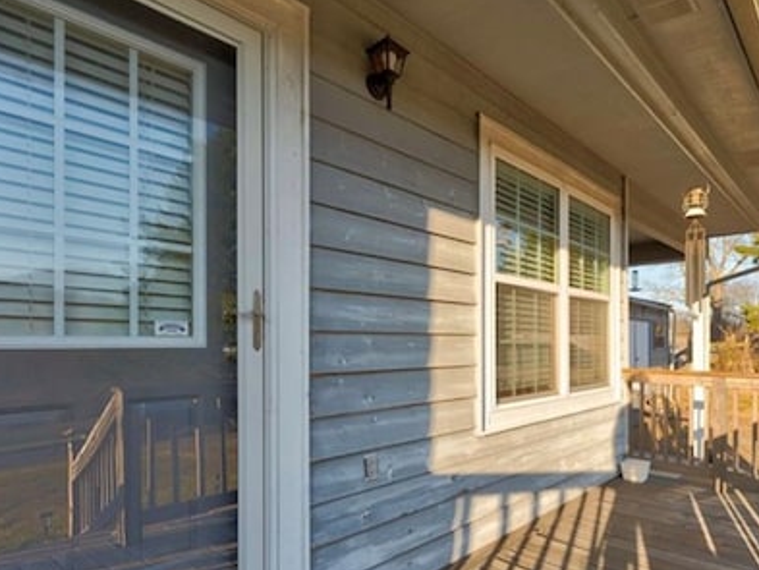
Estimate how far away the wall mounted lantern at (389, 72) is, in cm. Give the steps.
Edges: (392, 38), (372, 98)
Actual size ≈ 24.8 cm
Apparent size = √((392 − 372)² + (98 − 38)²) = 63 px
Focal length ≈ 540 px
Distance from the camera = focal length × actual size / apparent size = 540 × 24.8 / 63 = 212.6 cm
